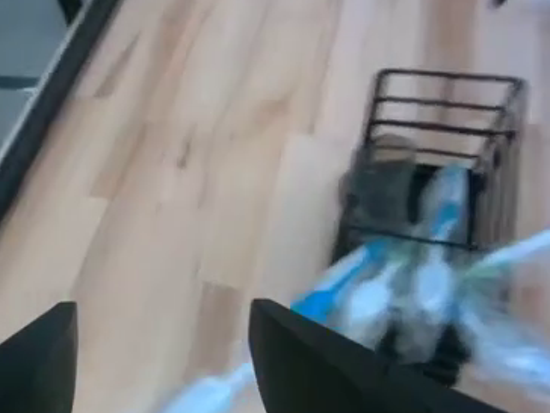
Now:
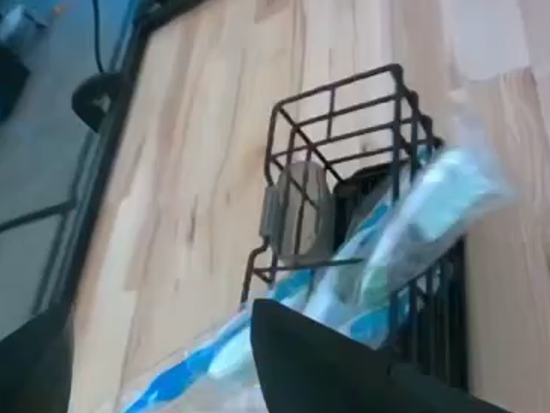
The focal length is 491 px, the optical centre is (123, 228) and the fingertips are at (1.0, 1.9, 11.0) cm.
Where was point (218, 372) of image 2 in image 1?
[363, 317]
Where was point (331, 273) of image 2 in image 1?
[437, 250]
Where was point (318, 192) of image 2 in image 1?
[405, 171]
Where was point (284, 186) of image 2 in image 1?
[366, 153]
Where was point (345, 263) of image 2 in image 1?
[450, 246]
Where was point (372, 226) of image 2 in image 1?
[453, 218]
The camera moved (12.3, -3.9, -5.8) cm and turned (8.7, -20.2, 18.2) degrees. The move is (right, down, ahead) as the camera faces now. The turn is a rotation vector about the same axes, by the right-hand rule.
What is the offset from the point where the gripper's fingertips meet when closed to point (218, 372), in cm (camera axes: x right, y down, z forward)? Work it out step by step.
Same point in image 1: (363, 317)
Lens distortion: small
With the camera's turn undone = (363, 317) rotated by (-8.7, 20.2, -18.2) degrees = (687, 294)
Disparity in x = 687 - 218 = 469 px
Pixels from centre = 687 - 123 = 564 px
Depth = (focal length × move right - pixels from centre × move ahead) / disparity = (491 × 12.3 - 564 × (-5.8)) / 469 = (6039.3 - (-3271.2)) / 469 = 9310.5 / 469 = 19.9 cm
Right of the camera = (x - centre x) × depth / focal length = (218 - 123) × 19.9 / 491 = 3.9 cm
Down from the camera = (y - centre y) × depth / focal length = (372 - 228) × 19.9 / 491 = 5.8 cm
From the fingertips = (right, down, depth) - fingertips = (3.9, 5.8, 19.9) - (1.0, 1.9, 11.0) = (2.9, 3.9, 8.9) cm
Would the fingertips close on that exact spot? no
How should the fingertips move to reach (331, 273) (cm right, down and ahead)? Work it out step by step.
Same point in image 1: (437, 250)
Lens distortion: small
With the camera's turn undone = (437, 250) rotated by (-8.7, 20.2, -18.2) degrees = (768, 174)
Disparity in x = 768 - 331 = 437 px
Pixels from centre = 768 - 123 = 645 px
Depth = (focal length × move right - pixels from centre × move ahead) / disparity = (491 × 12.3 - 645 × (-5.8)) / 437 = (6039.3 - (-3741)) / 437 = 9780.3 / 437 = 22.4 cm
Right of the camera = (x - centre x) × depth / focal length = (331 - 123) × 22.4 / 491 = 9.5 cm
Down from the camera = (y - centre y) × depth / focal length = (273 - 228) × 22.4 / 491 = 2.1 cm
From the fingertips = (right, down, depth) - fingertips = (9.5, 2.1, 22.4) - (1.0, 1.9, 11.0) = (8.5, 0.2, 11.4) cm
Would the fingertips close on that exact spot? no
